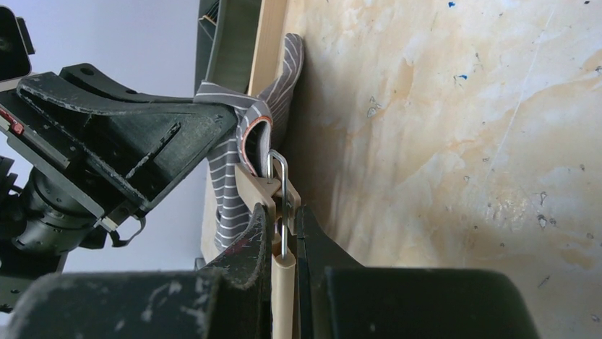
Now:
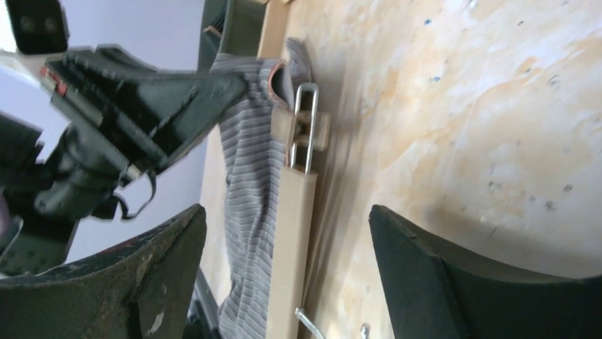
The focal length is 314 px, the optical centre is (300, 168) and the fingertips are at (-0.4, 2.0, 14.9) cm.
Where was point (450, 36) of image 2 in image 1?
[482, 22]
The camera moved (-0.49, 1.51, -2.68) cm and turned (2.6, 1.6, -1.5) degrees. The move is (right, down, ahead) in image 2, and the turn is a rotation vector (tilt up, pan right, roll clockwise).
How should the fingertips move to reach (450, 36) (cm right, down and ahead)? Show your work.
Same point in image 1: (482, 22)
Lens distortion: small
Without the rotation = (482, 22) rotated by (-2.6, -1.6, 1.5) degrees = (471, 46)
Disparity in x = 471 - 450 = 21 px
Pixels from centre = 471 - 300 = 171 px
Depth = (focal length * move right - pixels from centre * move ahead) / disparity = (314 * (-0.49) - 171 * (-2.68)) / 21 = (-153.86 - (-458.28)) / 21 = 304.42 / 21 = 14.5 cm
Right of the camera = (x - centre x) * depth / focal length = (450 - 300) * 14.5 / 314 = 6.9 cm
Down from the camera = (y - centre y) * depth / focal length = (36 - 168) * 14.5 / 314 = -6.1 cm
From the fingertips = (right, down, depth) - fingertips = (6.9, -6.1, 14.5) - (-0.4, 2.0, 14.9) = (7.3, -8.1, -0.4) cm
Is that point where the fingertips would close? no
